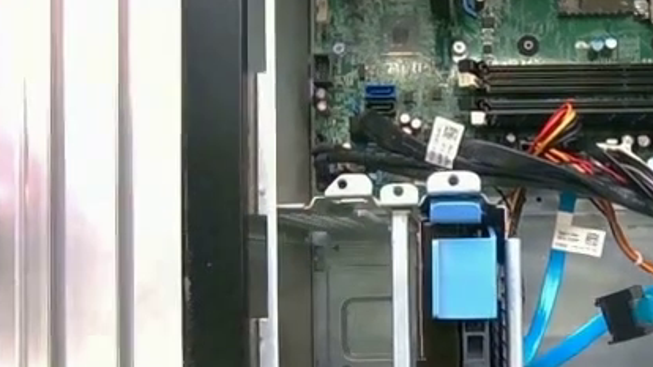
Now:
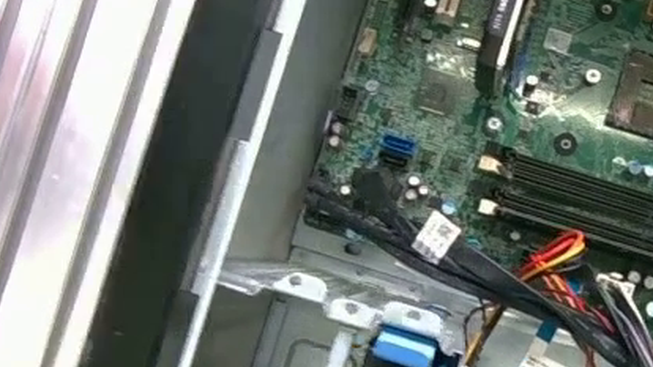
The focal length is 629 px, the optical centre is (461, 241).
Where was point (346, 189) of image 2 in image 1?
[347, 144]
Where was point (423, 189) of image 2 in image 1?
[415, 123]
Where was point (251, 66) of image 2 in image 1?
[248, 7]
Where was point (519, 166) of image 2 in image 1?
[494, 76]
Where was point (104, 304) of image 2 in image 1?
[189, 245]
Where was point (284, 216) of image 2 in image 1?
[300, 184]
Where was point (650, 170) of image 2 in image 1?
[611, 43]
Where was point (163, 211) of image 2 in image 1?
[213, 150]
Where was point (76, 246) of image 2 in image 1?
[117, 284]
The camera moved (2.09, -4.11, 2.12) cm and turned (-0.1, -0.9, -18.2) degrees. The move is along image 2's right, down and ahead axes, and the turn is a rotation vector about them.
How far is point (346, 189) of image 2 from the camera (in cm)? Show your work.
Match in image 1: (347, 144)
Lens distortion: small
Corrected for the turn = (347, 144) rotated by (0.1, 0.9, 18.2) degrees = (393, 114)
Parallax in y = 114 − 189 = -75 px
Pixels from centre = 114 − 241 = -127 px
Depth = (focal length × move down − pixels from centre × move ahead) ÷ parallax = (629 × (-4.11) − (-127) × 2.12) ÷ (-75) = (-2585.19 − (-269.24)) ÷ (-75) = -2315.95 ÷ (-75) = 30.9 cm
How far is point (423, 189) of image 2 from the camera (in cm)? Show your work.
Match in image 1: (415, 123)
Lens distortion: small
Corrected for the turn = (415, 123) rotated by (0.1, 0.9, 18.2) degrees = (464, 115)
Parallax in y = 115 − 189 = -74 px
Pixels from centre = 115 − 241 = -126 px
Depth = (focal length × move down − pixels from centre × move ahead) ÷ parallax = (629 × (-4.11) − (-126) × 2.12) ÷ (-74) = (-2585.19 − (-267.12)) ÷ (-74) = -2318.07 ÷ (-74) = 31.3 cm
